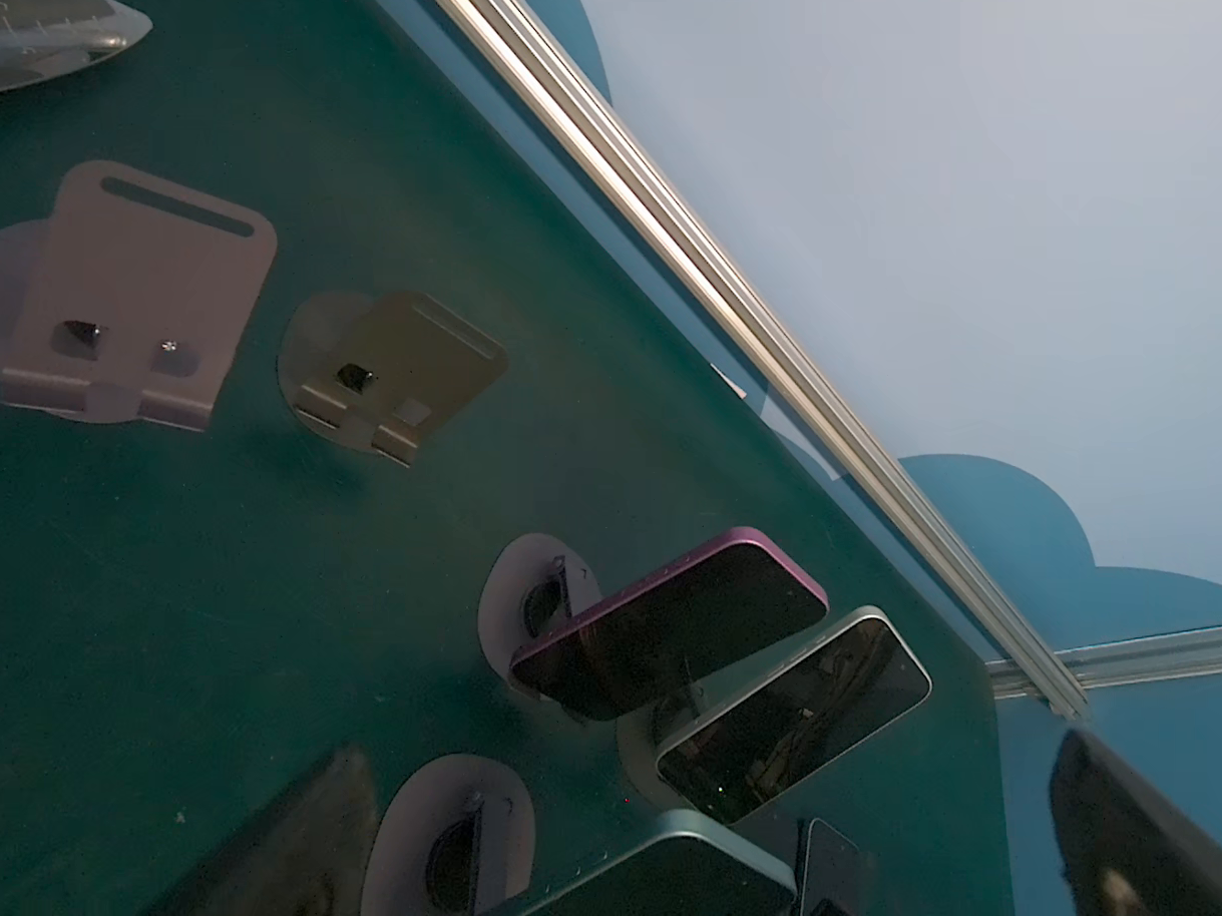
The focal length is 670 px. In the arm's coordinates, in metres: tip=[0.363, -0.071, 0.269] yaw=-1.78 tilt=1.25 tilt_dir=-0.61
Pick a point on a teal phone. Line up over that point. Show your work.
Teal phone: at (696, 868)
Spot straight below the gripper: (129, 839)
Offset right in the image ≈ 0.113 m
Offset up in the image ≈ -0.009 m
Image right, in the arm's axes = (cos(yaw), sin(yaw)) = (cos(-1.78), sin(-1.78)) = (-0.208, -0.978)
Image up, in the arm's axes = (-sin(yaw), cos(yaw)) = (0.978, -0.208)
Move = offset right · image right + offset up · image up = 0.113 · (-0.208, -0.978) + (-0.009) · (0.978, -0.208) = (-0.032, -0.109) m
Goal = tip + move = (0.363, -0.071) + (-0.032, -0.109) = (0.331, -0.180) m
Length of the move = √((-0.032)² + (-0.109)²) = 0.114 m
Lined up before the move (within 0.02 m)? 0.114 ≥ 0.02, so no
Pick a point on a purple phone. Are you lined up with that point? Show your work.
Purple phone: at (729, 600)
Spot straight below the gripper: (129, 839)
Offset right in the image ≈ 0.147 m
Offset up in the image ≈ 0.080 m
Image right, in the arm's axes = (cos(yaw), sin(yaw)) = (cos(-1.78), sin(-1.78)) = (-0.208, -0.978)
Image up, in the arm's axes = (-sin(yaw), cos(yaw)) = (0.978, -0.208)
Move = offset right · image right + offset up · image up = 0.147 · (-0.208, -0.978) + 0.080 · (0.978, -0.208) = (0.048, -0.160) m
Goal = tip + move = (0.363, -0.071) + (0.048, -0.160) = (0.411, -0.231) m
Length of the move = √(0.048² + (-0.160)²) = 0.167 m
Lined up (within 0.02 m)? 0.167 ≥ 0.02, so no
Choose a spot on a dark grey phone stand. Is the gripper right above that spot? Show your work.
Dark grey phone stand: at (448, 863)
Spot straight below the gripper: (129, 839)
Offset right in the image ≈ 0.122 m
Offset up in the image ≈ -0.006 m
Image right, in the arm's axes = (cos(yaw), sin(yaw)) = (cos(-1.78), sin(-1.78)) = (-0.208, -0.978)
Image up, in the arm's axes = (-sin(yaw), cos(yaw)) = (0.978, -0.208)
Move = offset right · image right + offset up · image up = 0.122 · (-0.208, -0.978) + (-0.006) · (0.978, -0.208) = (-0.031, -0.118) m
Goal = tip + move = (0.363, -0.071) + (-0.031, -0.118) = (0.332, -0.189) m
Length of the move = √((-0.031)² + (-0.118)²) = 0.122 m
Lined up (within 0.02 m)? 0.122 ≥ 0.02, so no
